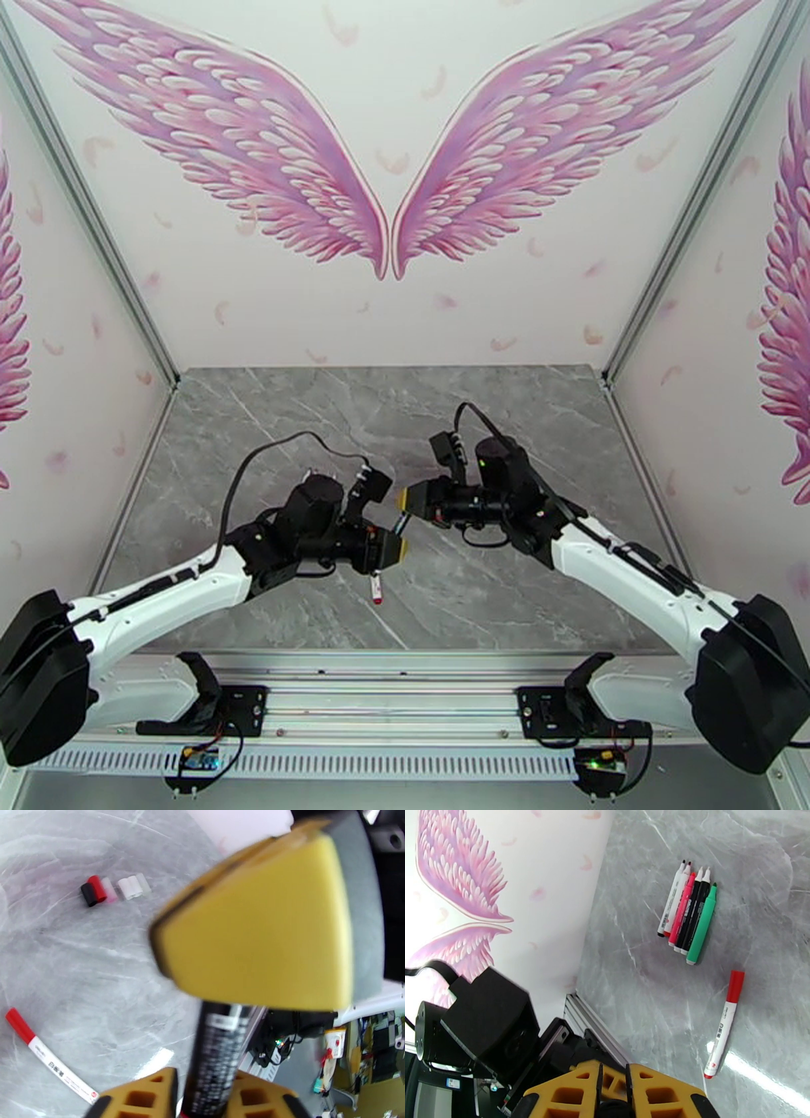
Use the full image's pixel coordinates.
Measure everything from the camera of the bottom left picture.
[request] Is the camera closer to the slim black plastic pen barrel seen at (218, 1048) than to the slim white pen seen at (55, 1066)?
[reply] Yes.
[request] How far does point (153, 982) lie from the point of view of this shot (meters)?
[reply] 0.278 m.
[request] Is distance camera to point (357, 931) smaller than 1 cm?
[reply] No.
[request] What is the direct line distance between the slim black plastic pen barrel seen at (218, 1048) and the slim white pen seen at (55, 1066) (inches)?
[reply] 7.4 in.
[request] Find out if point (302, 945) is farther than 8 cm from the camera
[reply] No.
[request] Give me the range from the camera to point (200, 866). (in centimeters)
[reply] 43.4 cm.
